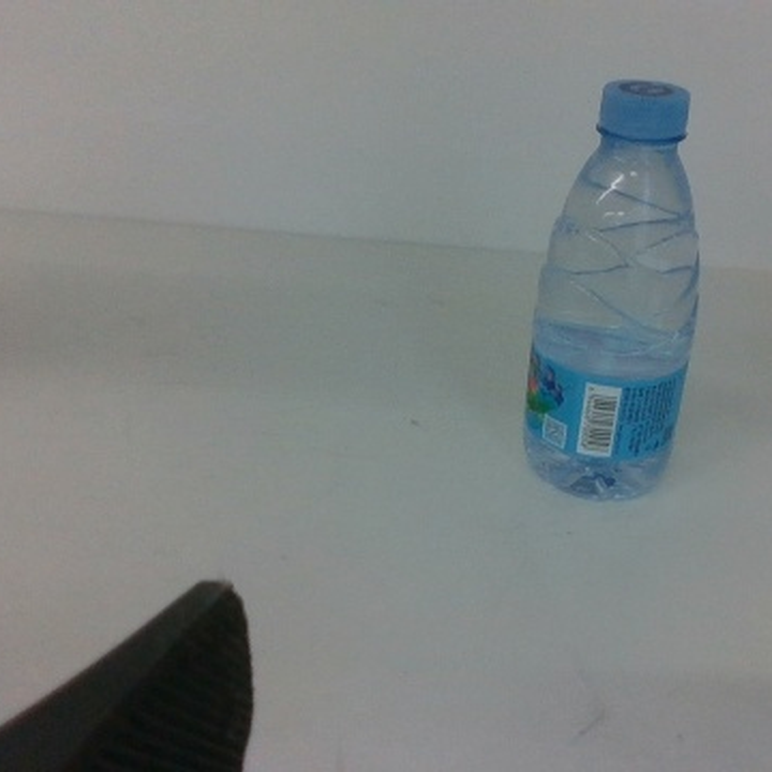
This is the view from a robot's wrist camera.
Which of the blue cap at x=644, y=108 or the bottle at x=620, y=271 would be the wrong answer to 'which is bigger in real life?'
the blue cap
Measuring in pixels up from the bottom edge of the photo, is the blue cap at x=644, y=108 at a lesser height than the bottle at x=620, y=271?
no
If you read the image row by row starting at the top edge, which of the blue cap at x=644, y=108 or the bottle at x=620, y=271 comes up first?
the blue cap
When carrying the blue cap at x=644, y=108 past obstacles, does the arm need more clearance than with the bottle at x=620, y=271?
no
